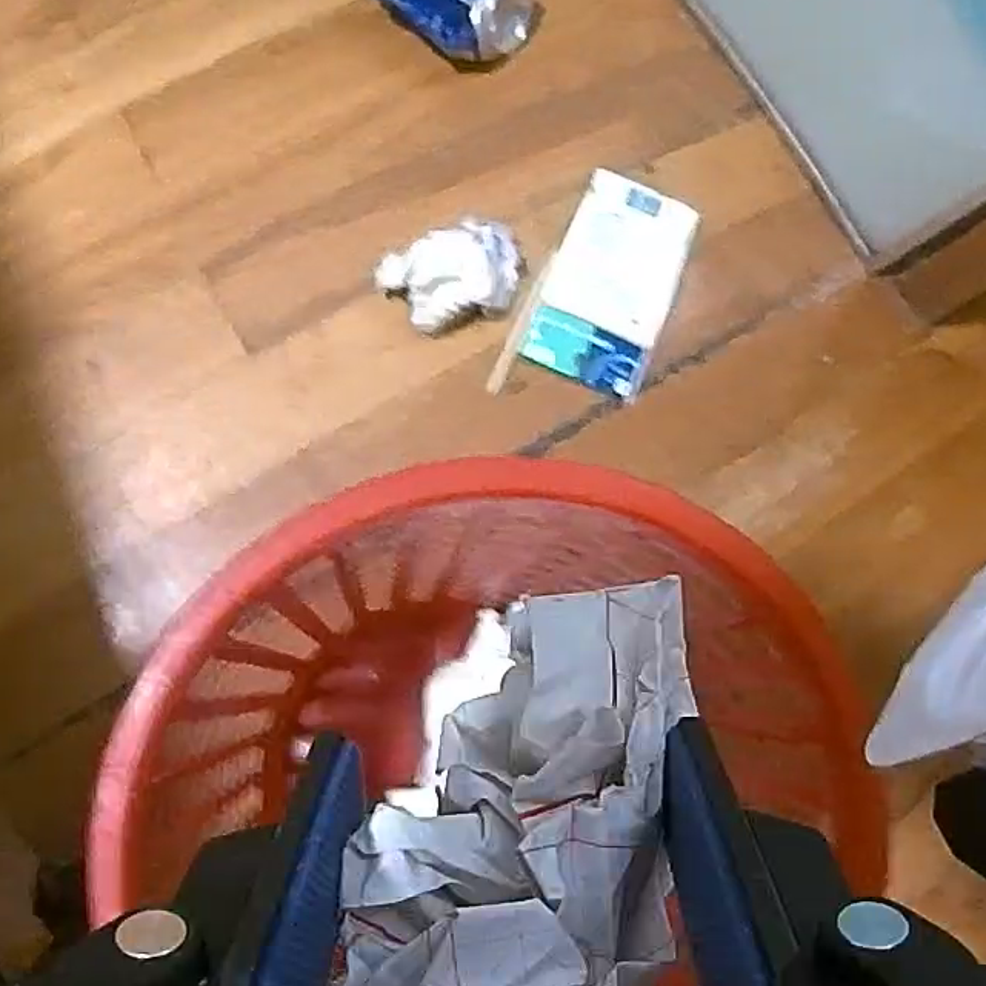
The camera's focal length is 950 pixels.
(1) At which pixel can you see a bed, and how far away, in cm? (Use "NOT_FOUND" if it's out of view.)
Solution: NOT_FOUND
